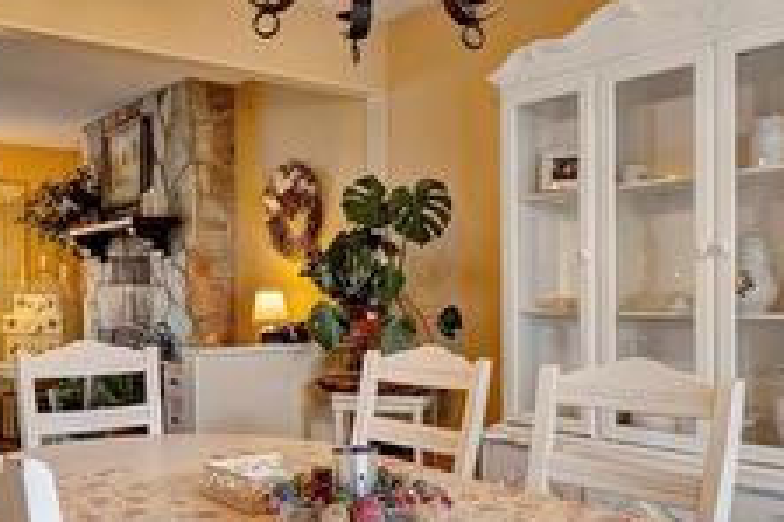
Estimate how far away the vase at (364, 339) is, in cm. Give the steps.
Opposite edges: (366, 305), (359, 373)
Real size ≈ 28.9 cm
Size in the image = sqrt((366 - 359)^2 + (373 - 305)^2) = 68 px
Focal length ≈ 860 px
Distance from the camera = focal length * real size / size in the image = 860 * 28.9 / 68 = 365.5 cm
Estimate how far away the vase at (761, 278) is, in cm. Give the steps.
Opposite edges: (757, 233), (757, 313)
Real size ≈ 22.2 cm
Size in the image = 313 - 233 = 80 px
Distance from the camera = focal length * real size / size in the image = 860 * 22.2 / 80 = 238.7 cm
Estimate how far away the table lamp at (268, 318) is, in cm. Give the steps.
Opposite edges: (270, 288), (270, 341)
Real size ≈ 28.7 cm
Size in the image = 341 - 288 = 53 px
Distance from the camera = focal length * real size / size in the image = 860 * 28.7 / 53 = 465.7 cm
